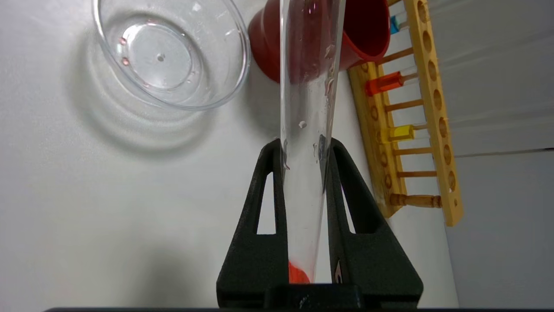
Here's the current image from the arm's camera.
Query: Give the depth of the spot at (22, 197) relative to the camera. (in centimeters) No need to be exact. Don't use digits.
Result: Thirteen centimetres
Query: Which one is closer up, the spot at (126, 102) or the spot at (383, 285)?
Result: The spot at (383, 285)
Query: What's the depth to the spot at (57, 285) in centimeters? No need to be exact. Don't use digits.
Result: Fourteen centimetres
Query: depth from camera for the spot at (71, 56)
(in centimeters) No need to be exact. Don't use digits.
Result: Fifteen centimetres
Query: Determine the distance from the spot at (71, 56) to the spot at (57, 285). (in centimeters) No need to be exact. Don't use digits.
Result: Twelve centimetres
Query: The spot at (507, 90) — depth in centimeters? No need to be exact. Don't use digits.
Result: Forty centimetres
